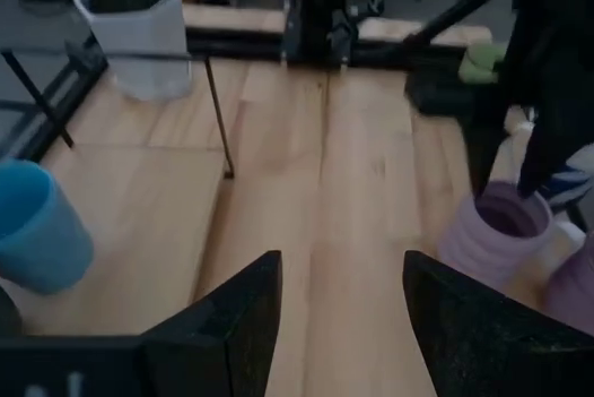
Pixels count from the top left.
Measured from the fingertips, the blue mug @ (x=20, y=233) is 0.29 metres away.
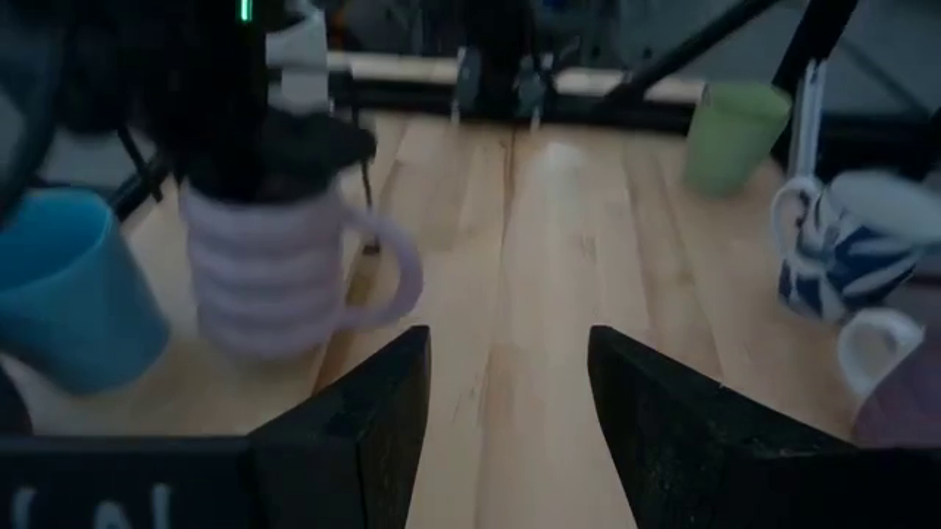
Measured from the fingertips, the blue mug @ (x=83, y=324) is 0.27 metres away.
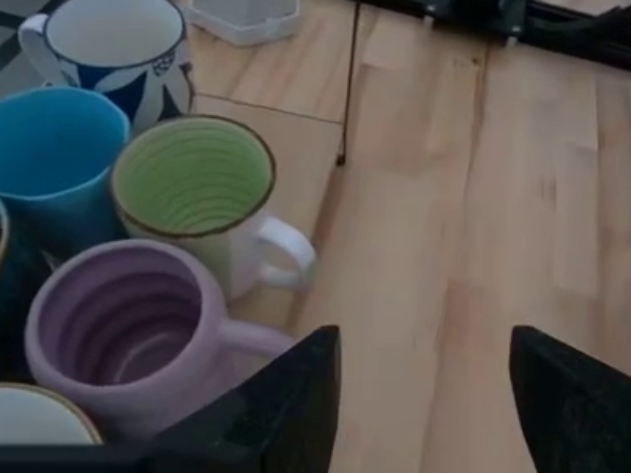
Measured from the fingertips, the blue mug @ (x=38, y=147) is 0.32 metres away.
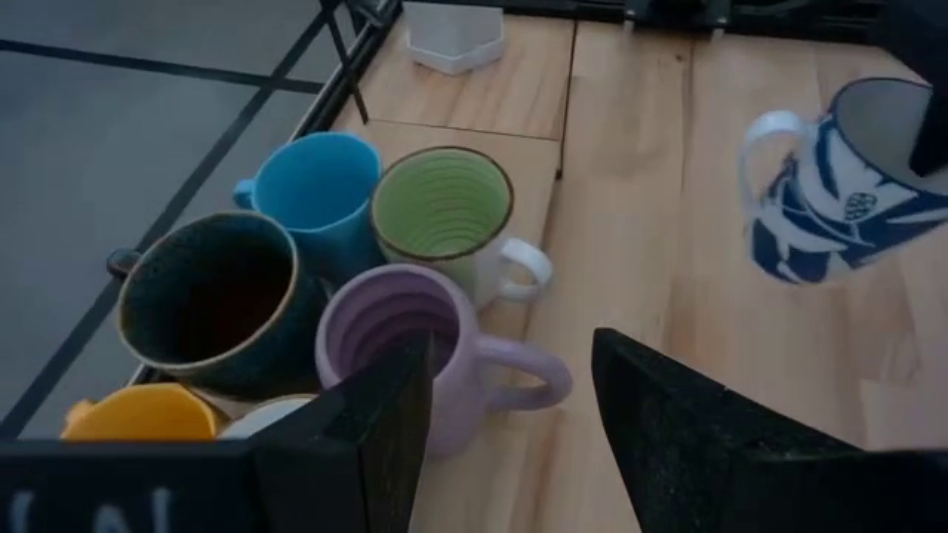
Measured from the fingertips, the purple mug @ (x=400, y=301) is 0.18 metres away.
